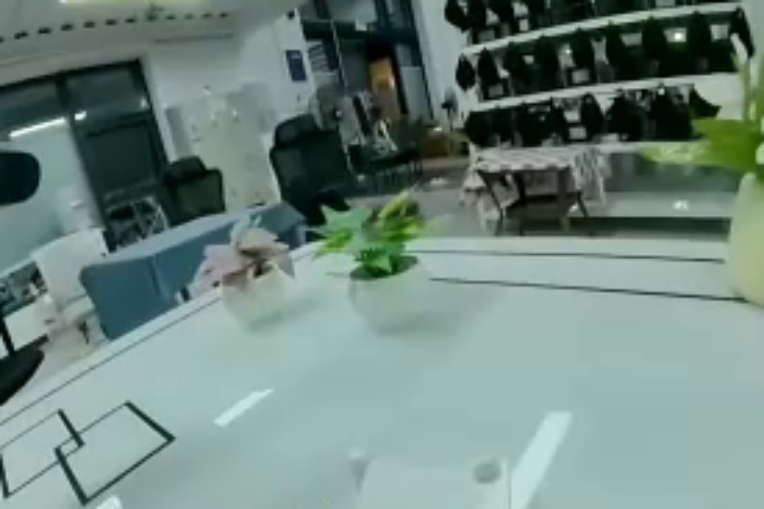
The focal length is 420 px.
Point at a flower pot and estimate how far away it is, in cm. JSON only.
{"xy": [387, 301], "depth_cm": 28.8}
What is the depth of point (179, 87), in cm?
389.6
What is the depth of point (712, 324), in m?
0.230
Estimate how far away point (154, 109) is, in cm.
396.6
